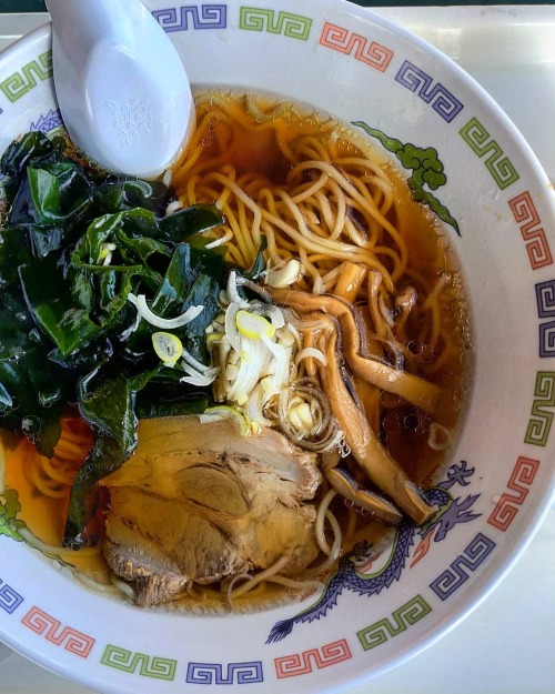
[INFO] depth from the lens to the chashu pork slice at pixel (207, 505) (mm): 294
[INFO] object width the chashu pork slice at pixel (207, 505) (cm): 7
